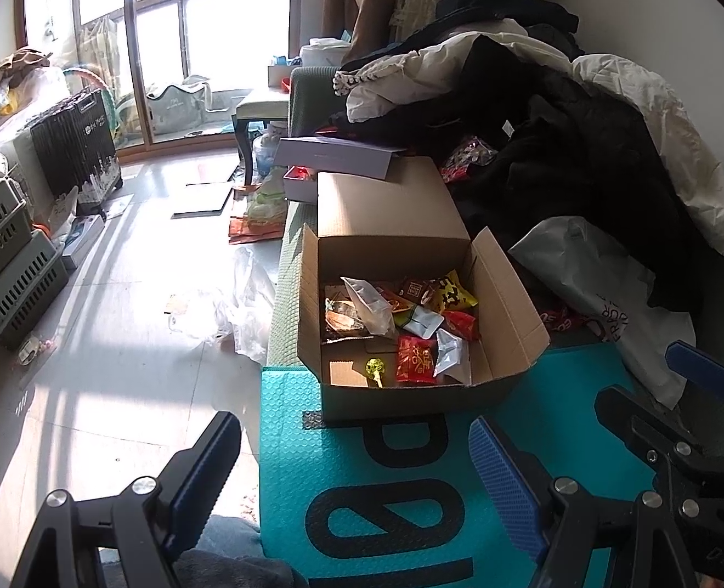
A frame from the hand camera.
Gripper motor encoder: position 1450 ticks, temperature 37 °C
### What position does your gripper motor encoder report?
1450 ticks

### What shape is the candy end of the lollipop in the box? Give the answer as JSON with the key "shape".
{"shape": "round"}

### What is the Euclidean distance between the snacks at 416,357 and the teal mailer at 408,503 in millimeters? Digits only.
177

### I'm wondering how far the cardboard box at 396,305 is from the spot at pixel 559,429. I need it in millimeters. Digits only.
288

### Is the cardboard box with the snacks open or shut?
Open

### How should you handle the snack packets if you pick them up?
Grip gently to avoid crushing them

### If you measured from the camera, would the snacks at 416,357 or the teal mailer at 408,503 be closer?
teal mailer

